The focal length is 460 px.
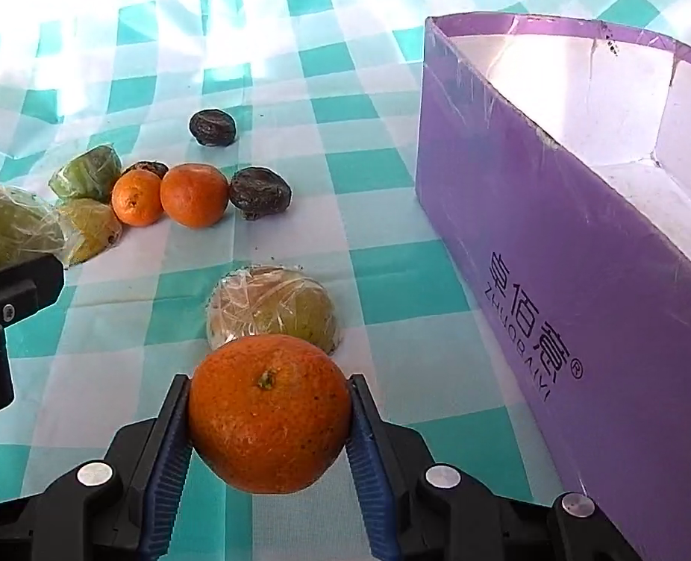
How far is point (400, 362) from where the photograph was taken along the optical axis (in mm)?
214

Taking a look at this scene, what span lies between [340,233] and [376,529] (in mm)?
215

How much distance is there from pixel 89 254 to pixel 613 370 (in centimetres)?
29.2

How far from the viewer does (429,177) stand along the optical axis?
26.7cm

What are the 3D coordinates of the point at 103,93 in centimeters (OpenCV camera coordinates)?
(-27.7, -22.3, 45.3)

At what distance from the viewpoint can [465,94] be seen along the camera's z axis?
18.1 centimetres

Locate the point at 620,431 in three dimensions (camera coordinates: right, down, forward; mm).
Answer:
(90, 47, 123)

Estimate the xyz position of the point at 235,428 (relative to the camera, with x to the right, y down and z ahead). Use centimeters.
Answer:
(-2.3, 3.2, 9.4)

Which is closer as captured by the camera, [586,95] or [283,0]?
[586,95]

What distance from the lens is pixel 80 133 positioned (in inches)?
16.30

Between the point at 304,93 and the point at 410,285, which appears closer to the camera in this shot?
the point at 410,285

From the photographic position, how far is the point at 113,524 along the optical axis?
0.202 feet

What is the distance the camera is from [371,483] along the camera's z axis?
0.086 m

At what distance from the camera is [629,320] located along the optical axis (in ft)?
0.368

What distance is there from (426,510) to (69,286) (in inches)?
10.35

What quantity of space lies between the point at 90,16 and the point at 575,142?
56.8 centimetres

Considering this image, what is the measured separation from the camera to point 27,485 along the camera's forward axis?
161 millimetres

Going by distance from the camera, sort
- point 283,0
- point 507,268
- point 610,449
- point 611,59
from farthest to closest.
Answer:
point 283,0 > point 611,59 > point 507,268 > point 610,449

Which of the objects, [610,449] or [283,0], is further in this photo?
[283,0]

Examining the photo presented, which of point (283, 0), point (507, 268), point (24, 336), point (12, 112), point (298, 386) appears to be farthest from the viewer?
point (283, 0)

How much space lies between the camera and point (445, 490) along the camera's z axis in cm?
7.4

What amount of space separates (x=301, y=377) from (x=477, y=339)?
142mm

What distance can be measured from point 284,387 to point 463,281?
170 mm
